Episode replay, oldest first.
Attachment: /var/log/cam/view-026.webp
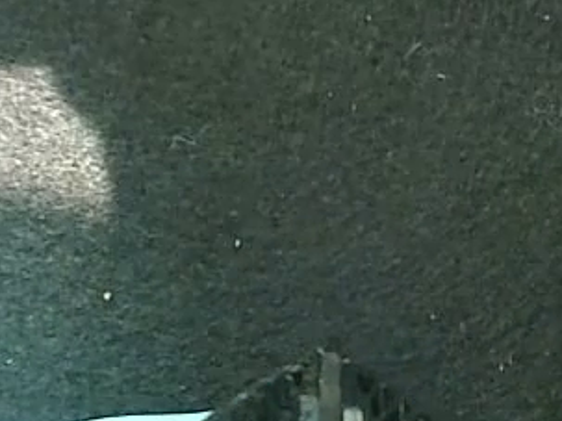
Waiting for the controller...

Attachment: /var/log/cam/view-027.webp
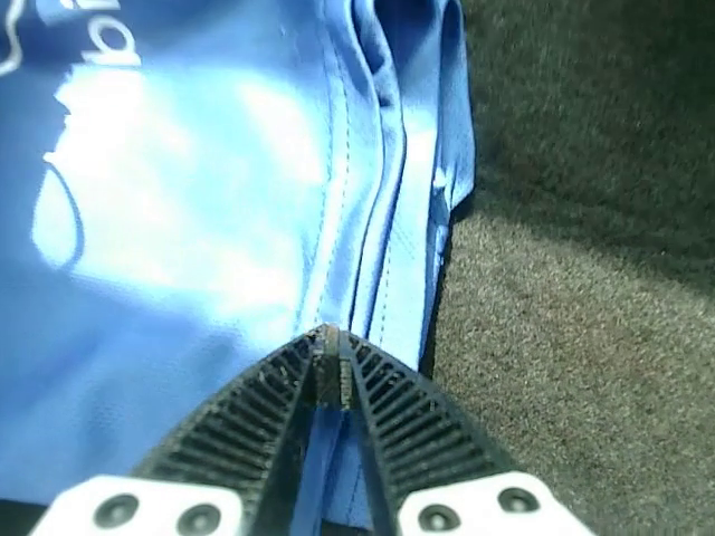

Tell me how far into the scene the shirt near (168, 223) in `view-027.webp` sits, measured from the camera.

The camera is 0.155 m from the shirt near (168, 223) in `view-027.webp`.

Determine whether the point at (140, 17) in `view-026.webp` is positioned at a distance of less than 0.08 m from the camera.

Nope.

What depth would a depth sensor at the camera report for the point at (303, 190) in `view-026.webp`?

0.159 m from the camera.

